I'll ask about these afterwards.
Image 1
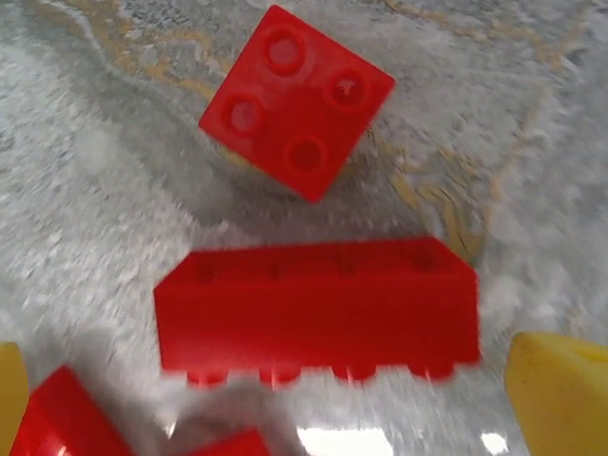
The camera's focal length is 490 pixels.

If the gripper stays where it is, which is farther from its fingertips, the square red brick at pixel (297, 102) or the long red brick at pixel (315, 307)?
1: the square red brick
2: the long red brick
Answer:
1
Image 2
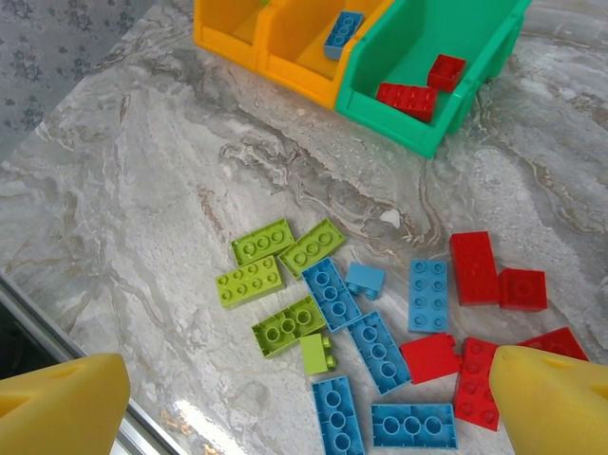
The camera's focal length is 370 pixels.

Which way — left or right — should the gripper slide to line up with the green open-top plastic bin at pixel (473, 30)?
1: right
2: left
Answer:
1
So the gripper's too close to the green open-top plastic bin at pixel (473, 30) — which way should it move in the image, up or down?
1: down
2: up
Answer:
1
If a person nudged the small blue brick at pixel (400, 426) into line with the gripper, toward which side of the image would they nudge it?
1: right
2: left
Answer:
2
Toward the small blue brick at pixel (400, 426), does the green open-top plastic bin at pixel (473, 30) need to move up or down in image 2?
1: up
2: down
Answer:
2
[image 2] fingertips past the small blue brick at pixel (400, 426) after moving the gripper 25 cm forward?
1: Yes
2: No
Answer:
1
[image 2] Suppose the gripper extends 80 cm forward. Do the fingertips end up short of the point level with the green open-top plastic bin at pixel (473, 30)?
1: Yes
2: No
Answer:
2
